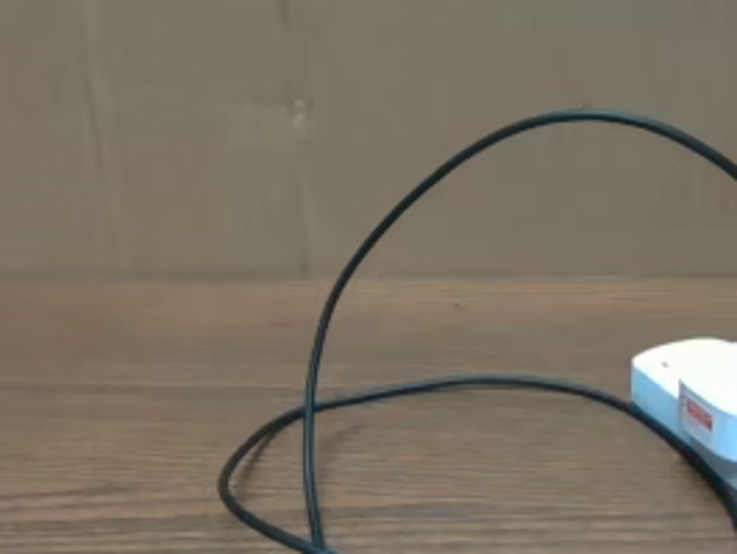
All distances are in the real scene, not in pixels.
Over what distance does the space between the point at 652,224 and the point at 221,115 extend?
299 millimetres

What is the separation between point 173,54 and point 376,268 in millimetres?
200

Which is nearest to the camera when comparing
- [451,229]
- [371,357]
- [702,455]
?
[702,455]

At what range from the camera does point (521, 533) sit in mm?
379

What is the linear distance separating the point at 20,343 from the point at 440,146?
0.303 metres

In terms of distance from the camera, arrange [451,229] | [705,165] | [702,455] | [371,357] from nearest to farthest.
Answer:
[702,455]
[371,357]
[705,165]
[451,229]

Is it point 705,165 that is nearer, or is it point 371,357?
point 371,357

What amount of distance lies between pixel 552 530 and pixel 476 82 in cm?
30.9

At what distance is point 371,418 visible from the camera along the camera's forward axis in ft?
1.545

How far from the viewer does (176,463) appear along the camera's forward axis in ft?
1.471

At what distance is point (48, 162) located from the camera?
0.663 metres

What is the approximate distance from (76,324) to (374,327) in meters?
0.202

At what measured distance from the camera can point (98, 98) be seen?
2.090ft

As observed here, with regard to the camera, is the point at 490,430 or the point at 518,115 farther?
the point at 518,115

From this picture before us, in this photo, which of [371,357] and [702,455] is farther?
[371,357]

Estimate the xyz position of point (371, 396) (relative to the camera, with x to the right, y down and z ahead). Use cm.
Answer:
(0.2, 6.5, 49.1)

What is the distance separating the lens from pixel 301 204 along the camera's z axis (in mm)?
637

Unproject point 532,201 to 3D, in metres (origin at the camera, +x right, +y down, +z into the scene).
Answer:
(0.110, -0.050, 0.604)

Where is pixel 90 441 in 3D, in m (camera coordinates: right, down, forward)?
(-0.145, 0.086, 0.475)

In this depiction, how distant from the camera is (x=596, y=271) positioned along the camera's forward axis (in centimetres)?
61.3

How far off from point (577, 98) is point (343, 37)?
155 mm

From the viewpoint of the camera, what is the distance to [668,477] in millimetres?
404

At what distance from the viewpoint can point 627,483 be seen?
40.2cm
